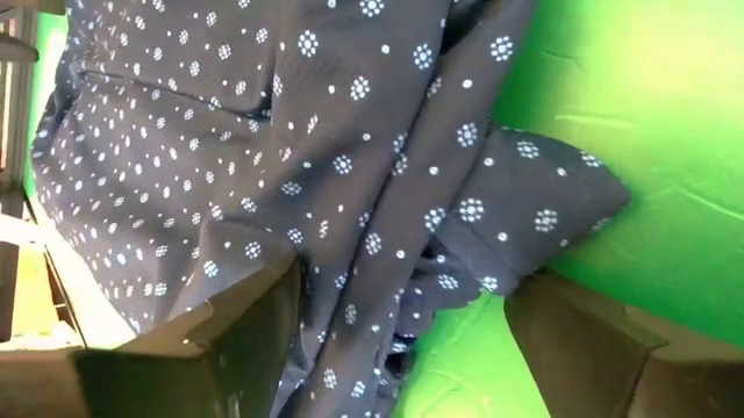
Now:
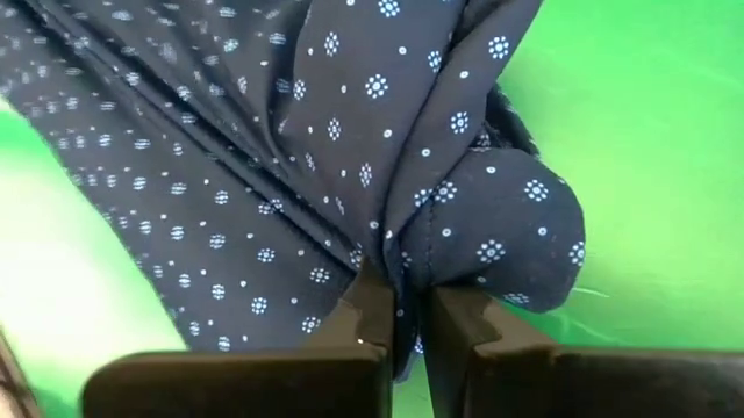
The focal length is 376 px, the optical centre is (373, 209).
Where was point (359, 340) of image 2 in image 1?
on the gripper
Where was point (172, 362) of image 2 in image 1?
on the gripper
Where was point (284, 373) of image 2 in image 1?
on the gripper
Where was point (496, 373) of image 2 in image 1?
on the gripper
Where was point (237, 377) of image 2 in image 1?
on the gripper
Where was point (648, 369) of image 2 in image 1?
on the gripper
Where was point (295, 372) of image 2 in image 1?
on the gripper
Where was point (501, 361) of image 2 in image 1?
on the gripper
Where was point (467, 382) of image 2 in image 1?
on the gripper
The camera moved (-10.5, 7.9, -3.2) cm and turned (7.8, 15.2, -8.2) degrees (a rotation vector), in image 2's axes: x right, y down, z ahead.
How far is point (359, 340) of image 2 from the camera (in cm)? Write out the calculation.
In image 1: it moves with the camera, so can't triangulate
Estimated depth ≈ 5.9 cm
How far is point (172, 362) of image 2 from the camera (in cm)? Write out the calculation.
In image 1: it moves with the camera, so can't triangulate
Estimated depth ≈ 3.4 cm
